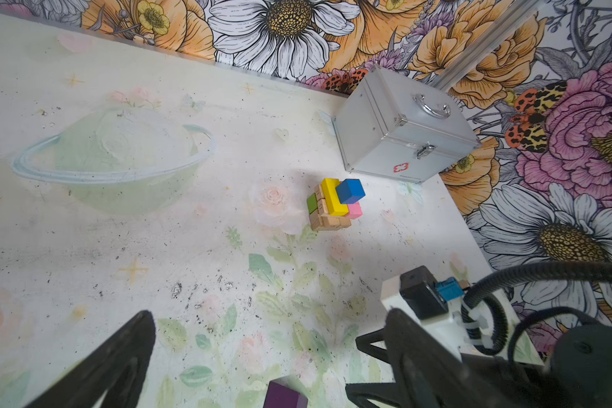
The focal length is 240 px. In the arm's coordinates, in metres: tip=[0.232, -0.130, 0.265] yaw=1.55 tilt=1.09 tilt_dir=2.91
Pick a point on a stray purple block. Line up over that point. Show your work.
Stray purple block: pixel (283, 394)
Spot straight below the gripper: (192, 348)
Error right in the image ≈ 0.113 m
Error up in the image ≈ -0.045 m
Image right, in the arm's axes = (cos(yaw), sin(yaw)) = (cos(1.55), sin(1.55)) = (0.021, 1.000)
Image up, in the arm's axes = (-sin(yaw), cos(yaw)) = (-1.000, 0.021)
Move = error right × image right + error up × image up = 0.113 × (0.021, 1.000) + (-0.045) × (-1.000, 0.021) = (0.047, 0.112) m
Goal = tip + move = (0.232, -0.130) + (0.047, 0.112) = (0.279, -0.018) m
Distance to move = √(0.047² + 0.112²) = 0.121 m
Lined up before the move (within 0.02 m)? 0.121 ≥ 0.02, so no
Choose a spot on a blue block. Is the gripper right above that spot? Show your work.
Blue block: pixel (349, 190)
Spot straight below the gripper: (192, 348)
Error right in the image ≈ 0.196 m
Error up in the image ≈ 0.197 m
Image right, in the arm's axes = (cos(yaw), sin(yaw)) = (cos(1.55), sin(1.55)) = (0.021, 1.000)
Image up, in the arm's axes = (-sin(yaw), cos(yaw)) = (-1.000, 0.021)
Move = error right × image right + error up × image up = 0.196 × (0.021, 1.000) + 0.197 × (-1.000, 0.021) = (-0.193, 0.200) m
Goal = tip + move = (0.232, -0.130) + (-0.193, 0.200) = (0.039, 0.070) m
Distance to move = √((-0.193)² + 0.200²) = 0.278 m
Lined up (within 0.02 m)? 0.278 ≥ 0.02, so no
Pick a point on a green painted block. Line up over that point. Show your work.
Green painted block: pixel (311, 200)
Spot straight below the gripper: (192, 348)
Error right in the image ≈ 0.178 m
Error up in the image ≈ 0.222 m
Image right, in the arm's axes = (cos(yaw), sin(yaw)) = (cos(1.55), sin(1.55)) = (0.021, 1.000)
Image up, in the arm's axes = (-sin(yaw), cos(yaw)) = (-1.000, 0.021)
Move = error right × image right + error up × image up = 0.178 × (0.021, 1.000) + 0.222 × (-1.000, 0.021) = (-0.218, 0.183) m
Goal = tip + move = (0.232, -0.130) + (-0.218, 0.183) = (0.014, 0.053) m
Distance to move = √((-0.218)² + 0.183²) = 0.285 m
Lined up before the move (within 0.02 m)? 0.285 ≥ 0.02, so no
